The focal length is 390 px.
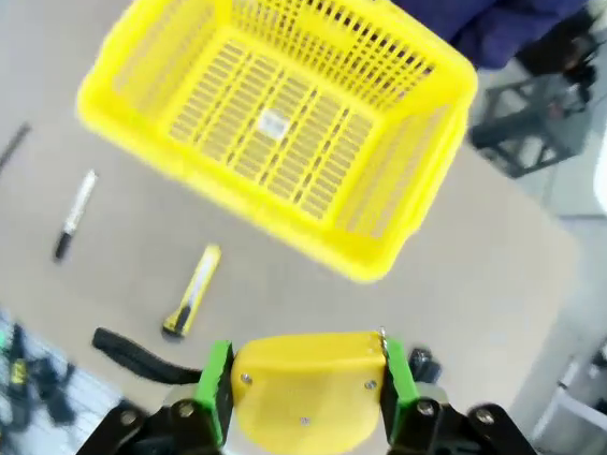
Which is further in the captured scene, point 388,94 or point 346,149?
point 346,149

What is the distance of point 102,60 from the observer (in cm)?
31.7

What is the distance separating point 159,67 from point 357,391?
42.7cm

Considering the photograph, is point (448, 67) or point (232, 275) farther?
point (232, 275)

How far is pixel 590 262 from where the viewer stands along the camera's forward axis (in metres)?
1.69

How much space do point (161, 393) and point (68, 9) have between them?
628mm

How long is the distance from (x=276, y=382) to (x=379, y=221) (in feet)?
0.99

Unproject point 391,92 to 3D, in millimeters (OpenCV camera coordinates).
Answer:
(116, -178, 484)

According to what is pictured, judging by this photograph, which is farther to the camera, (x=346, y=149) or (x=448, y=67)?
(x=346, y=149)

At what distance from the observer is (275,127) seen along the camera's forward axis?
52.7 cm

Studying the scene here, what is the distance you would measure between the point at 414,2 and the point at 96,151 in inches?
20.15

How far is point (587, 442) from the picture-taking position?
5.524ft

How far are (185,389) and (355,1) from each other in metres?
0.39

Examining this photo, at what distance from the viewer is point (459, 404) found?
58.7 centimetres

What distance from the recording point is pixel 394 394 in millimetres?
106

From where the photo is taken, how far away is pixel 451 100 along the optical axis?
389 mm

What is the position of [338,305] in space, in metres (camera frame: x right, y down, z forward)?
(0.051, 0.112, 0.552)

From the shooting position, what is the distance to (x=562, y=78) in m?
1.17

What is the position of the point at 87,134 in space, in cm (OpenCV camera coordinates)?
(-31.3, -13.6, 49.4)

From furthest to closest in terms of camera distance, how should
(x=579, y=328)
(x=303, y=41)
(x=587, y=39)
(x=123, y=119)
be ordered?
1. (x=579, y=328)
2. (x=587, y=39)
3. (x=303, y=41)
4. (x=123, y=119)

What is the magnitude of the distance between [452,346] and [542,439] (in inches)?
68.92

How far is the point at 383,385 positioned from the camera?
0.400ft

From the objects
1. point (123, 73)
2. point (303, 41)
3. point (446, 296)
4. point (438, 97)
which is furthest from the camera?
point (446, 296)
